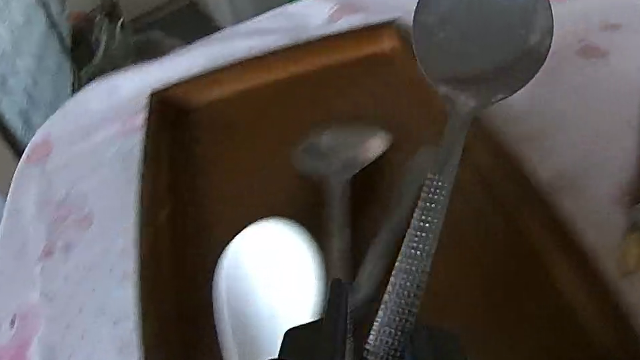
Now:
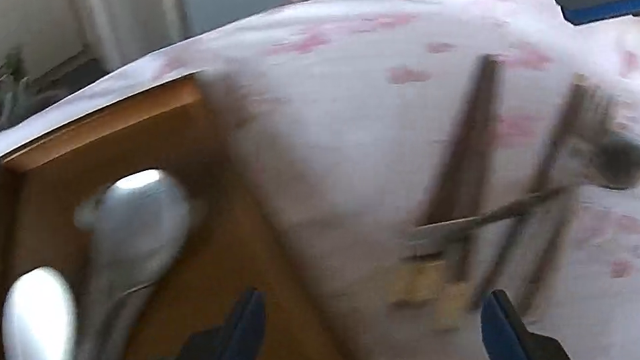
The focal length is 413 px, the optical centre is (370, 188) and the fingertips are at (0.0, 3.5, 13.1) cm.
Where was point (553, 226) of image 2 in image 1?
out of view
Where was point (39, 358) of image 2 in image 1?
[264, 321]
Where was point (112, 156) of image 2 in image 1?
[299, 99]
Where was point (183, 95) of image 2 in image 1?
[383, 41]
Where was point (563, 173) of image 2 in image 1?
out of view
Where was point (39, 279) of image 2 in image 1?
[271, 231]
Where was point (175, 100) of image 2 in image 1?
[373, 45]
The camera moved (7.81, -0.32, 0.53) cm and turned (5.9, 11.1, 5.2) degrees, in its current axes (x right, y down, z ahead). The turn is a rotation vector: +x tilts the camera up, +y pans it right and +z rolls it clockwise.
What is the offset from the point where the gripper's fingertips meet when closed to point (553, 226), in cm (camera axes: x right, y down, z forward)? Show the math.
Match in image 1: out of view, so can't triangulate
Estimated depth ≈ 20.3 cm
Right of the camera ≈ 9.7 cm
Down from the camera ≈ 2.0 cm
Offset = (right, down, depth) − fingertips = (9.7, 2.0, 20.3) − (0.0, 3.5, 13.1) = (9.7, -1.5, 7.2) cm
Between the fingers? no
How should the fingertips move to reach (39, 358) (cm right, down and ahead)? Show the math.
Match in image 1: (264, 321)
Lens distortion: too large to triangulate
Estimated depth ≈ 11.9 cm
Right of the camera ≈ -13.8 cm
Down from the camera ≈ 7.1 cm
Offset = (right, down, depth) − fingertips = (-13.8, 7.1, 11.9) − (0.0, 3.5, 13.1) = (-13.8, 3.6, -1.2) cm
Between the fingers? no
